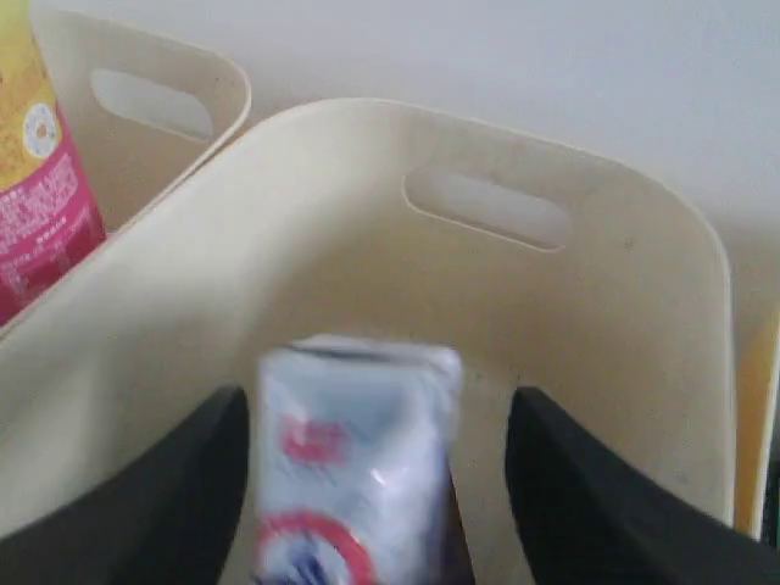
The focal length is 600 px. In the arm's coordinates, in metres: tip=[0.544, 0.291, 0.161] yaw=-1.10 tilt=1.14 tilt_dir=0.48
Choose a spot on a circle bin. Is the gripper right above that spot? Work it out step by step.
Circle bin: at (363, 216)
Where the gripper would land: (384, 426)
Offset right in the image ≈ -0.011 m
Offset up in the image ≈ 0.163 m
Image right, in the arm's axes = (cos(yaw), sin(yaw)) = (cos(-1.10), sin(-1.10)) = (0.454, -0.891)
Image up, in the arm's axes = (-sin(yaw), cos(yaw)) = (0.891, 0.454)
Move = offset right · image right + offset up · image up = -0.011 · (0.454, -0.891) + 0.163 · (0.891, 0.454) = (0.140, 0.084) m
New position = tip + move = (0.544, 0.291) + (0.140, 0.084) = (0.684, 0.375) m
Distance to move = √(0.140² + 0.084²) = 0.163 m
Lined up (within 0.02 m)? 0.163 ≥ 0.02, so no
